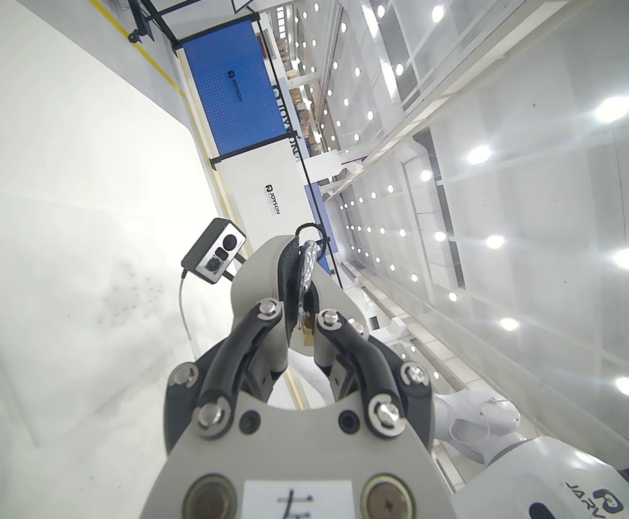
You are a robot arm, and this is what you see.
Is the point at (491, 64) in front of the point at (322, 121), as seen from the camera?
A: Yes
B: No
A
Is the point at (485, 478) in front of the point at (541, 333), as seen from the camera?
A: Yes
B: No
A
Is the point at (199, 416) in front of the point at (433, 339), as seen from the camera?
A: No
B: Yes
B
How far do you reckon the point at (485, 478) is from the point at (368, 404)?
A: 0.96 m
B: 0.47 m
B
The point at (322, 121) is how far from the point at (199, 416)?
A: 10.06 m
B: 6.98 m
B
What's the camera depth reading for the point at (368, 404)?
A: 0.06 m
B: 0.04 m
A
